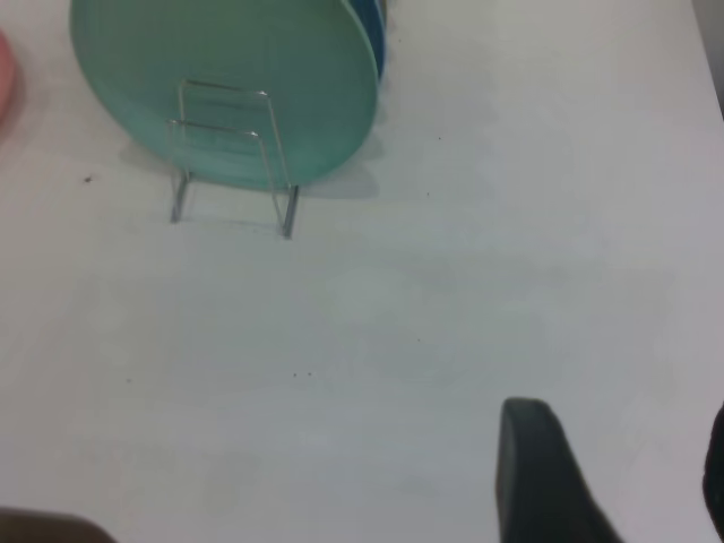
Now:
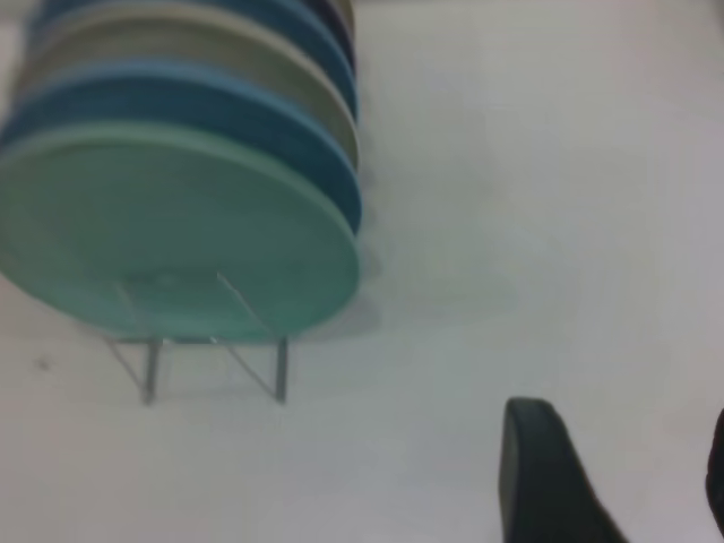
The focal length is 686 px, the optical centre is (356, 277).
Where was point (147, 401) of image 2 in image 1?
[173, 219]
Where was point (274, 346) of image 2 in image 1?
[286, 194]
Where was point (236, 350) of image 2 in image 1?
[254, 193]
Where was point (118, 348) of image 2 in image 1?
[152, 178]
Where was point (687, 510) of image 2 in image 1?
[610, 357]
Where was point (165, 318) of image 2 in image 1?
[202, 147]
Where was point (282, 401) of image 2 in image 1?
[287, 237]
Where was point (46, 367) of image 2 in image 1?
[90, 182]
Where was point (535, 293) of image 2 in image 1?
[510, 189]
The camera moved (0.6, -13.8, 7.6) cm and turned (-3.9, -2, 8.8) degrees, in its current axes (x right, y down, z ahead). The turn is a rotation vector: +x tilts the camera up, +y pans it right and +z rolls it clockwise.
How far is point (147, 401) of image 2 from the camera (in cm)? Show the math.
In image 1: (173, 219)
Lens distortion: small
With the camera's turn undone = (173, 219) rotated by (3.9, 2, -8.8) degrees = (187, 199)
Shift in y = 199 - 401 = -202 px
Pixels from centre = 199 - 277 = -78 px
Depth = (focal length * move down - pixels from centre * move ahead) / shift = (686 * (-13.8) - (-78) * 7.6) / (-202) = (-9466.8 - (-592.8)) / (-202) = -8874 / (-202) = 43.9 cm
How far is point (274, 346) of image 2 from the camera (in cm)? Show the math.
In image 1: (286, 194)
Lens distortion: small
With the camera's turn undone = (286, 194) rotated by (3.9, 2, -8.8) degrees = (294, 157)
Shift in y = 157 - 346 = -189 px
Pixels from centre = 157 - 277 = -120 px
Depth = (focal length * move down - pixels from centre * move ahead) / shift = (686 * (-13.8) - (-120) * 7.6) / (-189) = (-9466.8 - (-912)) / (-189) = -8554.8 / (-189) = 45.3 cm
